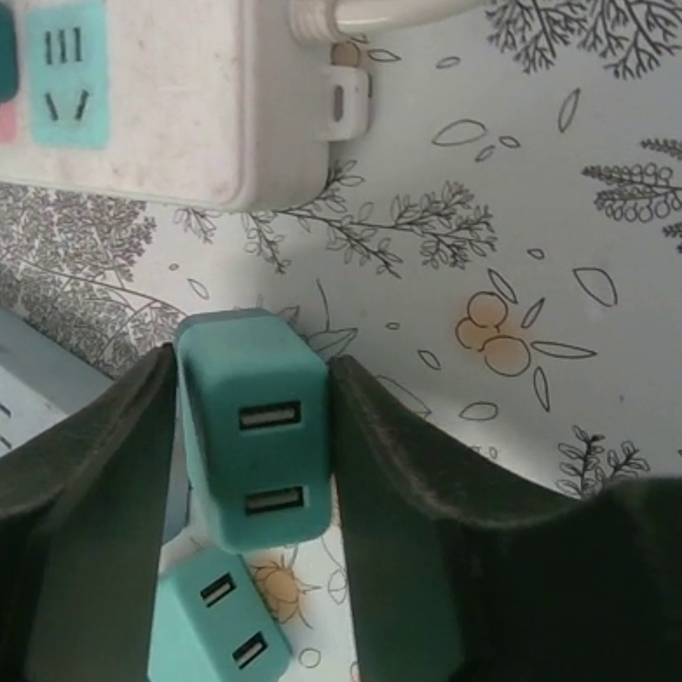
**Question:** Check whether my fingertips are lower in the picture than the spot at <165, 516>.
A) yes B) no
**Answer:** B

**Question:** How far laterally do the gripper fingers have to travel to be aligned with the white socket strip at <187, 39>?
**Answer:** Left by 1.3 cm.

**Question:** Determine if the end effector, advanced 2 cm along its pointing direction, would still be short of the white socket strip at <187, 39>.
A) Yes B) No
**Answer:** A

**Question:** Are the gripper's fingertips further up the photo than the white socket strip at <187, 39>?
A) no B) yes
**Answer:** A

